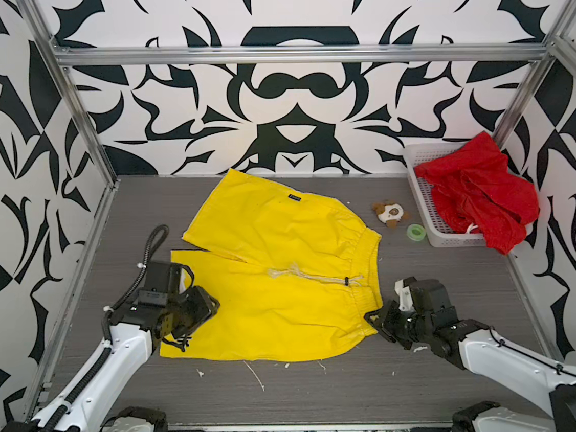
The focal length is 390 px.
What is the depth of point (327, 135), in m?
1.173
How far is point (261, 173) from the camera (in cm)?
129.8
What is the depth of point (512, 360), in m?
0.542
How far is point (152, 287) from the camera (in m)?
0.664
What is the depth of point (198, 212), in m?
1.147
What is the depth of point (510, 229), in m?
0.930
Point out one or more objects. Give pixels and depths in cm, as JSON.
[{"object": "green tape roll", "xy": [417, 232], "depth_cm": 109.8}, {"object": "white plastic basket", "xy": [419, 154], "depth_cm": 119.9}, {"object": "brown white plush toy", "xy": [390, 214], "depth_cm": 110.9}, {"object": "red shorts", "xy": [473, 185], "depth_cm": 106.8}]
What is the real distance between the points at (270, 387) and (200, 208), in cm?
55.5
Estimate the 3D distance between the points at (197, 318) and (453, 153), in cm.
91.9
